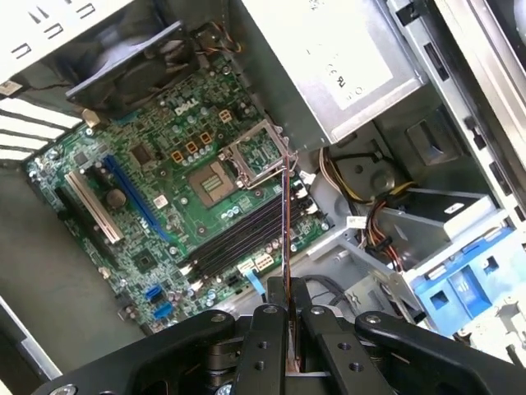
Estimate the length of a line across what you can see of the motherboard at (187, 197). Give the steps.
Real size ≈ 24.8 cm
Edges: (92, 260), (282, 136)
Size in the image = √((282 - 92)² + (260 - 136)²) = 227 px
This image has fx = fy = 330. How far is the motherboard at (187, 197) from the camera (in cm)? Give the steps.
Distance from the camera = focal length × real size / size in the image = 330 × 24.8 / 227 = 36.1 cm
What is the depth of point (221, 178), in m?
0.356
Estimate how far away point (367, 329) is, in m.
0.104
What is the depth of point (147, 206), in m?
0.355
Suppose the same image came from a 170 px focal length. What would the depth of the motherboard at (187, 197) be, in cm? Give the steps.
Distance from the camera = focal length × real size / size in the image = 170 × 24.8 / 227 = 18.6 cm
